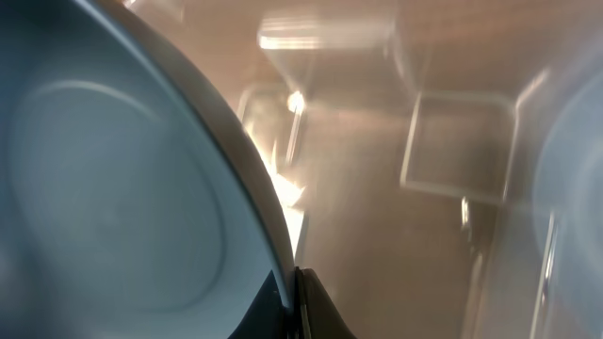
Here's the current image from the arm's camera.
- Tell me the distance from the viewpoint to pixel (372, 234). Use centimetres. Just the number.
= 24.8
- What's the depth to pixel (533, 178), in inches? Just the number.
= 8.2
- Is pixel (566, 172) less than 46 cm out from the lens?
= Yep
